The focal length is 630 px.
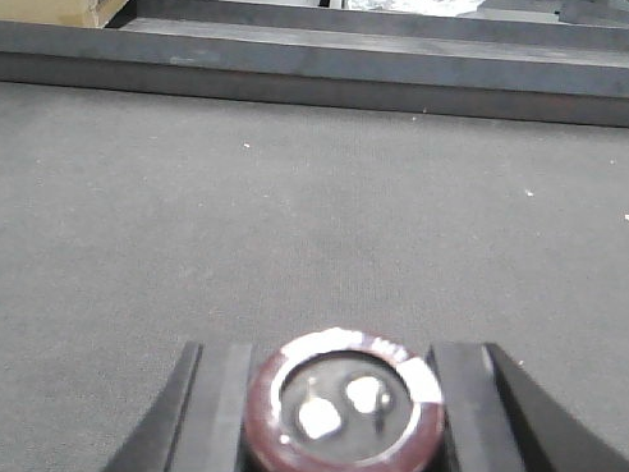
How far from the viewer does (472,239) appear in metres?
0.569

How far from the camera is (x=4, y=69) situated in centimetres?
78.8

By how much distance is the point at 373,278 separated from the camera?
0.520 m

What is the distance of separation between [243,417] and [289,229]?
0.480 meters

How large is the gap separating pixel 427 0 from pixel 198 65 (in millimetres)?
743

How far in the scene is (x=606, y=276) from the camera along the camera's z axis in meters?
0.535

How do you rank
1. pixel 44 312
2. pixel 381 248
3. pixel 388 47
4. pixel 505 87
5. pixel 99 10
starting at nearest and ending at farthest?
pixel 44 312, pixel 381 248, pixel 505 87, pixel 99 10, pixel 388 47

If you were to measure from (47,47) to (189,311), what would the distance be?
45.3cm

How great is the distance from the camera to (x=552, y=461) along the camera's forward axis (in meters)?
0.077

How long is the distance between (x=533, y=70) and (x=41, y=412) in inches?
24.30

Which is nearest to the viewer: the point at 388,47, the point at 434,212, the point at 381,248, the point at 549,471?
the point at 549,471

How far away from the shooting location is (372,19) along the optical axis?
0.971 meters

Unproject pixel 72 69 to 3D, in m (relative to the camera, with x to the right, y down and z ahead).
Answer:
(-0.293, -0.202, 0.779)

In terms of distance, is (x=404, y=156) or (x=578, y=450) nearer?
(x=578, y=450)

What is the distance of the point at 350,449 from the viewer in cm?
8.9

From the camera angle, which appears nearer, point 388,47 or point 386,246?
point 386,246

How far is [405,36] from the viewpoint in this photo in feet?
3.184

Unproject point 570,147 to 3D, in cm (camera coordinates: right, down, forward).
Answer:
(29.7, -10.2, 72.5)

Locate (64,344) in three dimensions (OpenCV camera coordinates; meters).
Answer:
(-0.172, 0.075, 0.450)

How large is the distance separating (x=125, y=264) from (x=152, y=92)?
1.102 ft

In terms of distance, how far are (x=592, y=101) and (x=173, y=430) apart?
780 millimetres

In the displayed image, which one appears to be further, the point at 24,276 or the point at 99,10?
the point at 99,10

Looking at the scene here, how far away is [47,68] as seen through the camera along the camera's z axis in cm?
78.1
